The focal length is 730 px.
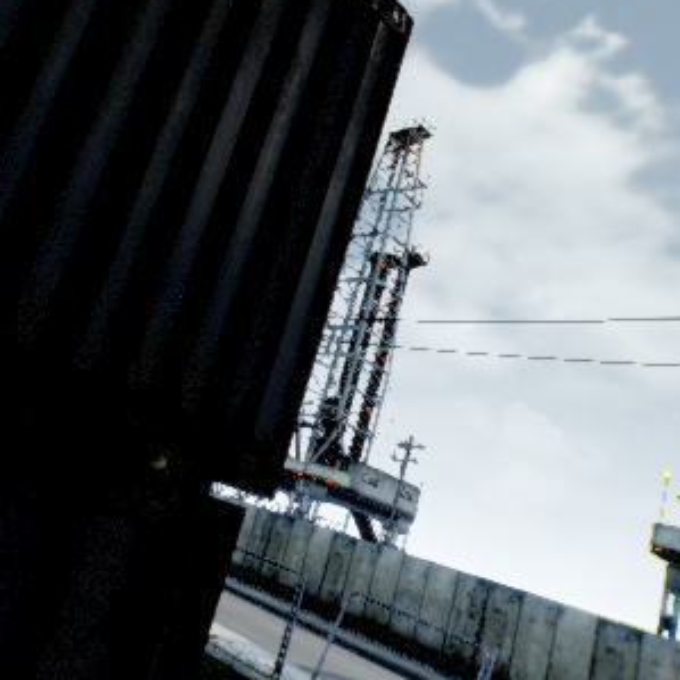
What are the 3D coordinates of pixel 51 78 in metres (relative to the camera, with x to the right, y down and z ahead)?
(-1.21, -1.10, 2.83)

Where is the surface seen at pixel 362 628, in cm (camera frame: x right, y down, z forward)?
(60, 1105, 2944)

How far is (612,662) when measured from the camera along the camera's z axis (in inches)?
944

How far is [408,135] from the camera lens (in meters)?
59.8

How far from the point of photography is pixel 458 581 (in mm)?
27848

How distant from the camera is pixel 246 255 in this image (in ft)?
12.0

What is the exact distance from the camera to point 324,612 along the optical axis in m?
30.8

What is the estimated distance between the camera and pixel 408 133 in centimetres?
5909

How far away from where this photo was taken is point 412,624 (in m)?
28.3

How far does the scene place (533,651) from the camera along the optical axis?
25426 mm

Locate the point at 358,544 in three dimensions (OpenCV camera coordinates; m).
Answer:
(0.47, 8.30, 31.05)

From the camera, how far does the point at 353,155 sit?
13.6ft
